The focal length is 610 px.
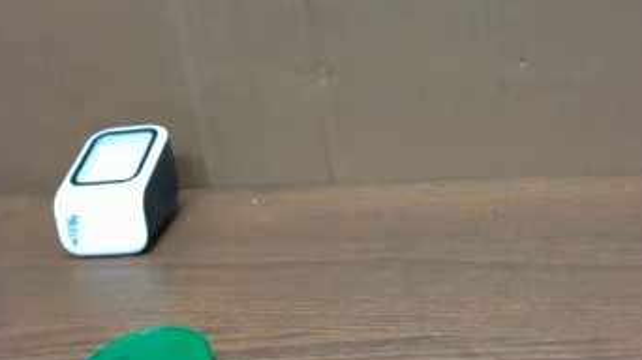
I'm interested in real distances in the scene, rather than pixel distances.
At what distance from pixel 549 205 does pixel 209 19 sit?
14.85 inches

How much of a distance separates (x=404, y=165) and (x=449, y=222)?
0.111 meters

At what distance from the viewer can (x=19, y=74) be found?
28.15 inches

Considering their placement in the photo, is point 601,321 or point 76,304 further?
point 76,304

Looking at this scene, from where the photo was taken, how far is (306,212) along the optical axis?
1.986ft

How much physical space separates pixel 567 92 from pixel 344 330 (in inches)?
12.60

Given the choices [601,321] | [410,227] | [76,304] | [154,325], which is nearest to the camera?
[601,321]

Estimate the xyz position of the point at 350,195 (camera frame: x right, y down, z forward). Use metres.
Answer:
(0.030, 0.017, 0.625)

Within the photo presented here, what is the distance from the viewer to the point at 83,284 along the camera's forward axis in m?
0.533

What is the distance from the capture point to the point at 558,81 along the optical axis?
1.851 ft

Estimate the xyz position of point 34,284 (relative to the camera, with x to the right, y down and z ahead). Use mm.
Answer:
(-257, 94, 546)

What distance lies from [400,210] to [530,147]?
144 mm

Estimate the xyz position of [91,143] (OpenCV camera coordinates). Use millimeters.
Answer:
(-233, -37, 626)

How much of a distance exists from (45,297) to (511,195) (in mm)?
428

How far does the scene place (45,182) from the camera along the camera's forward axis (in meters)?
0.772

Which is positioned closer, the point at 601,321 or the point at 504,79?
the point at 601,321

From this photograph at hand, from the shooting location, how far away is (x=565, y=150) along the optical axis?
58.8cm

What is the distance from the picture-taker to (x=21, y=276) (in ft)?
1.843

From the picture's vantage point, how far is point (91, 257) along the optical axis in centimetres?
57.7

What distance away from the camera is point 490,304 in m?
0.422

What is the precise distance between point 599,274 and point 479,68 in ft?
0.758

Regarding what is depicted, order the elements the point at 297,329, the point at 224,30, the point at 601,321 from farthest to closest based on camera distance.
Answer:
the point at 224,30, the point at 297,329, the point at 601,321

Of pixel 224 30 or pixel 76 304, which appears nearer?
pixel 76 304
